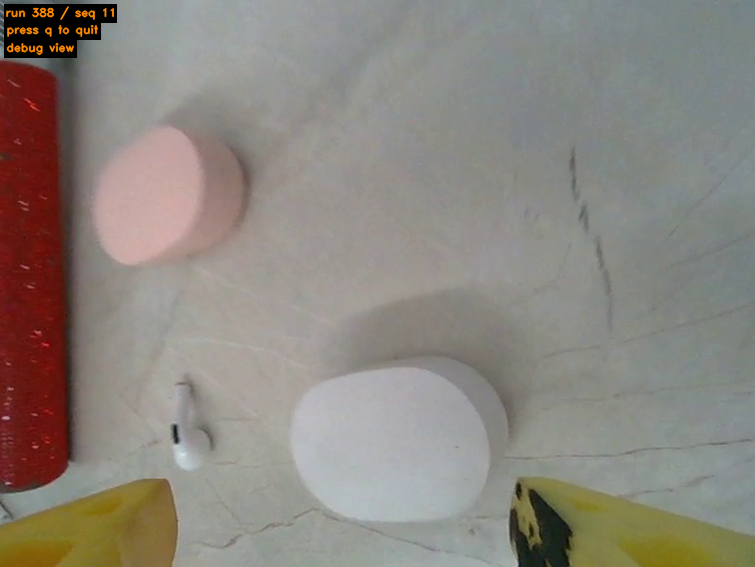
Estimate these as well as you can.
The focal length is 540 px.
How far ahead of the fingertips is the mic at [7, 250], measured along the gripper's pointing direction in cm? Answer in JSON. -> {"estimate_cm": 14.1}
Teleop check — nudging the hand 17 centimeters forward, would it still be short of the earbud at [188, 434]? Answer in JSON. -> {"estimate": false}
